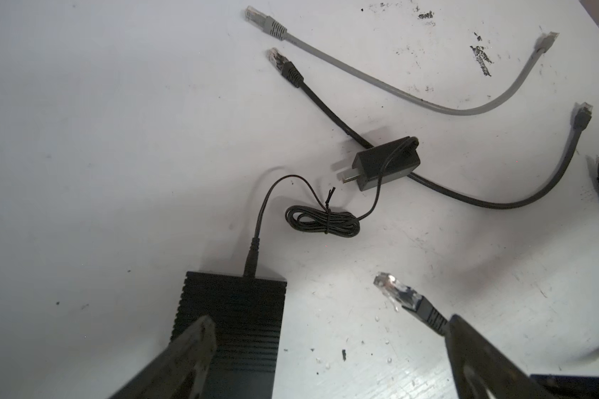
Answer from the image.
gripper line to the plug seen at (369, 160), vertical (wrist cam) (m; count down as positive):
-0.019
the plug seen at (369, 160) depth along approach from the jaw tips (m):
0.126
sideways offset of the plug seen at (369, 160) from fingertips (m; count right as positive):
+0.036
